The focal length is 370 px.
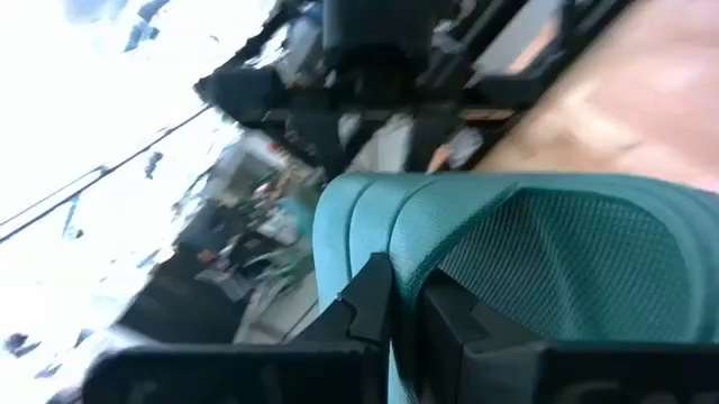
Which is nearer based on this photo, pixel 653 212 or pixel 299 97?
pixel 653 212

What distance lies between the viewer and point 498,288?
119 mm

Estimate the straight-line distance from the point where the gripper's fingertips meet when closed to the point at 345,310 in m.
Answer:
0.04

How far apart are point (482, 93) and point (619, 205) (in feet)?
0.43

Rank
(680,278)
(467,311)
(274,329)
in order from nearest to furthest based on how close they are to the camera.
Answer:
(467,311) < (680,278) < (274,329)

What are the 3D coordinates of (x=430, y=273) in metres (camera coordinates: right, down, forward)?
(0.016, 0.016, 0.087)

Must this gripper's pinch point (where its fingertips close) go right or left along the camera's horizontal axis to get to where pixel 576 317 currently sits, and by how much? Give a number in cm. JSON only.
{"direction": "right", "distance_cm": 5.6}

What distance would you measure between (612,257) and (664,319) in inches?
0.80

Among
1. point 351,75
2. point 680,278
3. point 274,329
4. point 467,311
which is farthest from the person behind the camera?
point 274,329

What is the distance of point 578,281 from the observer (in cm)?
10.9

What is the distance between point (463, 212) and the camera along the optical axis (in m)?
0.09

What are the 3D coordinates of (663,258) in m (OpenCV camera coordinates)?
(0.080, 0.014, 0.096)

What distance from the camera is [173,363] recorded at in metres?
0.04

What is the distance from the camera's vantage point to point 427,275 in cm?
8.5

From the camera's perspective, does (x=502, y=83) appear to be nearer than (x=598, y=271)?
No

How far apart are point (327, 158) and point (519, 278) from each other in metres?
0.13

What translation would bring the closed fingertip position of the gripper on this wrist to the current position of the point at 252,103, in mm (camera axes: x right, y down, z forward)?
(-72, -76, 93)

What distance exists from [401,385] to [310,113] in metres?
0.15

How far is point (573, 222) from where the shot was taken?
10.6 centimetres

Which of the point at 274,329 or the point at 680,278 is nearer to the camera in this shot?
the point at 680,278

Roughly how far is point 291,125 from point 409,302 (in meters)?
0.15

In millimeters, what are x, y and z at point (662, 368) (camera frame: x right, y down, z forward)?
(29, 16, 35)

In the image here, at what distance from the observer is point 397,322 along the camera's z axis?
0.291ft

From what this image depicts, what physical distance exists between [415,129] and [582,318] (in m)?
0.13

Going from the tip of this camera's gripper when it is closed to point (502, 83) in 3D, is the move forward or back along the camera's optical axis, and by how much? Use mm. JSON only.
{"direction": "forward", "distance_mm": 99}

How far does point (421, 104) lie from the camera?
0.667 ft

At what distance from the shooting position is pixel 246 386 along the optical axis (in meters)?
0.04
